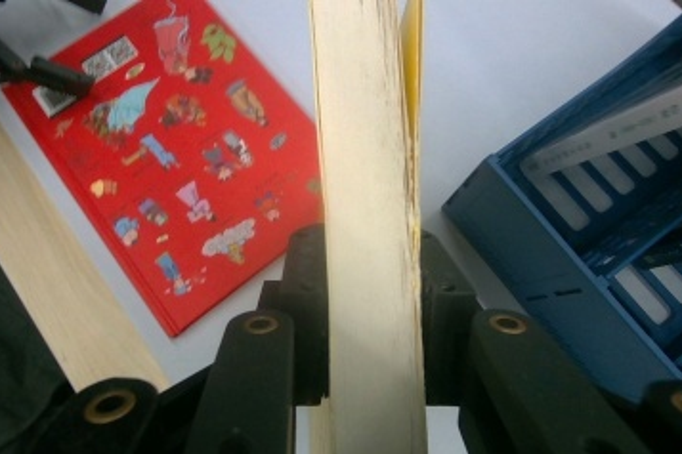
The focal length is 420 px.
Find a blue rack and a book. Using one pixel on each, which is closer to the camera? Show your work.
Blue rack: pixel (566, 254), depth ≈ 20.9 cm
Book: pixel (182, 151), depth ≈ 31.0 cm
Compare the depths: 20.9 < 31.0
Closer to the camera: blue rack
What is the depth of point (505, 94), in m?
0.33
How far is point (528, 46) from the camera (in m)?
0.34
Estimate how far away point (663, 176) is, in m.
0.31
